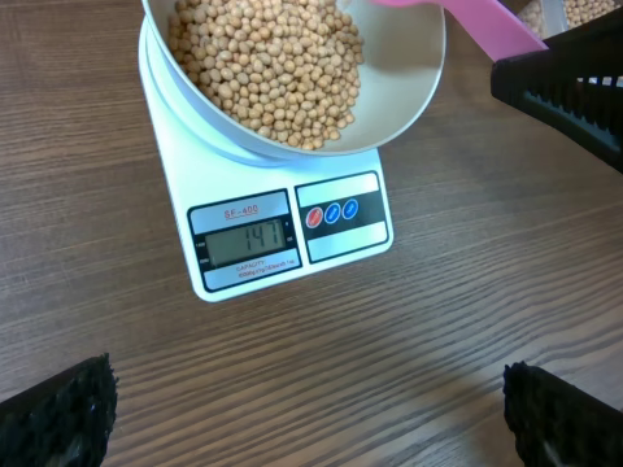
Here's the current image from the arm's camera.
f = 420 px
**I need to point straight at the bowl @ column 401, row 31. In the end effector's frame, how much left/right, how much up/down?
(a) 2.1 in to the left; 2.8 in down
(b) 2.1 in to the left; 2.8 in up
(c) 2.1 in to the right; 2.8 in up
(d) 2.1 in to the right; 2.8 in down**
(c) 2.1 in to the right; 2.8 in up

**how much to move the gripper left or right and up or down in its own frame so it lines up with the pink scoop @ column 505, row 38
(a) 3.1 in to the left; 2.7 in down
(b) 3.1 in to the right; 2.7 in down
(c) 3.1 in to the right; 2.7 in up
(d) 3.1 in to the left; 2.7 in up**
(c) 3.1 in to the right; 2.7 in up

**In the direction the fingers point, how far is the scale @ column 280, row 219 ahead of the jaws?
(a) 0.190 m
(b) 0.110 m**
(a) 0.190 m

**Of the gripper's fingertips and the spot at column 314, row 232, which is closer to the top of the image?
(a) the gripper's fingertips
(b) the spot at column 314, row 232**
(b) the spot at column 314, row 232

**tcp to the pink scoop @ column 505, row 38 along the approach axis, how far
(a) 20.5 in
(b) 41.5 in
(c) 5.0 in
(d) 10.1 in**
(c) 5.0 in

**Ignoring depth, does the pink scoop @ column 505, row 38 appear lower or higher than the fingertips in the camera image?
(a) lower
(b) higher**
(b) higher

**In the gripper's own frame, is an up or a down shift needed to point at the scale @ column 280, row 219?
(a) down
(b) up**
(a) down

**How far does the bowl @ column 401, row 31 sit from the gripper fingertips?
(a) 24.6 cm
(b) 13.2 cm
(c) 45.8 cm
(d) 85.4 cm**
(a) 24.6 cm

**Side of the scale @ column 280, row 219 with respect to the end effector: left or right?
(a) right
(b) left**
(b) left

